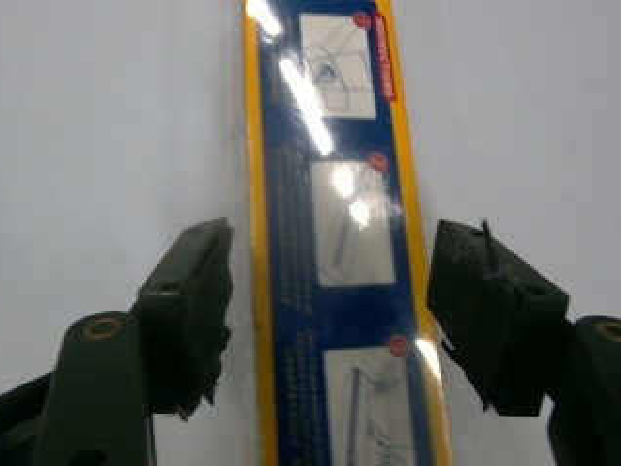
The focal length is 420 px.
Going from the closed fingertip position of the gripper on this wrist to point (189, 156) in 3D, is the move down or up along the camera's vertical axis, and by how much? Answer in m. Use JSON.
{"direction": "up", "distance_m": 0.039}

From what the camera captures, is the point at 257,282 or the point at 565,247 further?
the point at 565,247

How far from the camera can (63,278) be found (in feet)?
0.514

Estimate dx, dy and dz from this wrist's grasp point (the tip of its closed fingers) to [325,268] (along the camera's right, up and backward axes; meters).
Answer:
(0.001, -0.004, -0.010)

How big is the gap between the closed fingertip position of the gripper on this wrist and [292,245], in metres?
0.013

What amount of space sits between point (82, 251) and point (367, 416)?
0.122m

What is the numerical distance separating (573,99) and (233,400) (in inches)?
8.99

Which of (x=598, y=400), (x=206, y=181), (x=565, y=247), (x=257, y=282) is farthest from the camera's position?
(x=565, y=247)

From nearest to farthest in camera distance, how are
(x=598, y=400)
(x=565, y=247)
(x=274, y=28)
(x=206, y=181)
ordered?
(x=598, y=400)
(x=274, y=28)
(x=206, y=181)
(x=565, y=247)

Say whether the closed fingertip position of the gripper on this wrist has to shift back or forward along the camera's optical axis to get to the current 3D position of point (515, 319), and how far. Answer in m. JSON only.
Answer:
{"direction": "back", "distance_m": 0.042}

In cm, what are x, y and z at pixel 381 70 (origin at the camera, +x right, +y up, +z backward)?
(2.3, 5.4, -14.2)

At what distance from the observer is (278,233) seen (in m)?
0.123

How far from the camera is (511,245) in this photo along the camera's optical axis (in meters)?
0.203

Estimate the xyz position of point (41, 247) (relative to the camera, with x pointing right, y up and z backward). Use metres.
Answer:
(-0.104, -0.006, -0.157)

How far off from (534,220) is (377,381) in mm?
136

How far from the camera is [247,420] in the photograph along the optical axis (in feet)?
0.526

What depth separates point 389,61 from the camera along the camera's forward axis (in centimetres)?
14.3

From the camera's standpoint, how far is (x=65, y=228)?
0.161 m

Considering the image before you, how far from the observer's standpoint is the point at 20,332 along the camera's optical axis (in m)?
0.149

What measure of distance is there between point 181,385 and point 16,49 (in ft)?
0.578

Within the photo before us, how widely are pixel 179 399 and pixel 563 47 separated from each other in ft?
0.873

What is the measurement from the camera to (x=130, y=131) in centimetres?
17.5

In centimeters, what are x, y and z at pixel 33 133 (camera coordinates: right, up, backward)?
(-11.3, 4.1, -16.6)

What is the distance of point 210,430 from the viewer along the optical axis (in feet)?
0.514

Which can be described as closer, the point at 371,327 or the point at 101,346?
the point at 101,346

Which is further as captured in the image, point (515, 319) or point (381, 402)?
point (381, 402)

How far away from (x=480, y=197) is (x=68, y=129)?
0.612 feet
